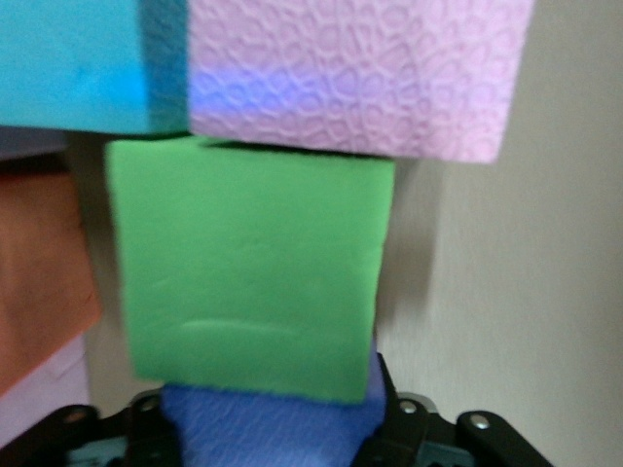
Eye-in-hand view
- In the wrist image, what vertical offset does the orange block at (39, 263) have from the end effector's pointing axis?
- That's 5.7 cm up, gripper frame.
- Teleop here — fingers closer to the green block at (248, 263) or the blue block at (68, 58)?
- closer: the green block
- For alignment with the orange block at (39, 263), would you move the gripper left or right?
- Left.
- fingertips to the purple block at (273, 429) under 10 cm? (yes/no)
- Yes.
